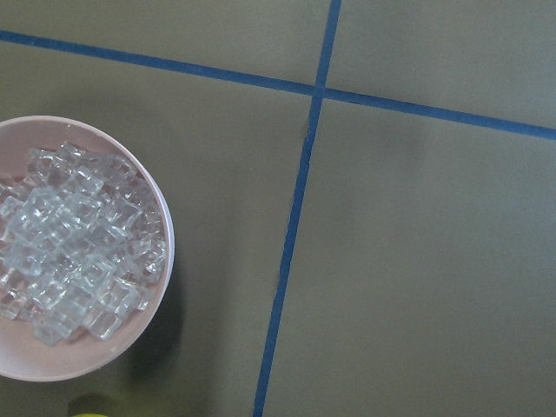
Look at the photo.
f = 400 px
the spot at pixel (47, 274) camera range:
34.2 centimeters
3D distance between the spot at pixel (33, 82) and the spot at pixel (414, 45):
38.0 centimeters
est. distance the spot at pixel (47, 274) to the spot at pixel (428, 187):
35.6 centimeters
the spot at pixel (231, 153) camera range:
39.7 centimeters
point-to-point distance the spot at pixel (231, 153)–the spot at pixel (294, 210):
8.4 centimeters
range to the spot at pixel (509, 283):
39.1 centimeters
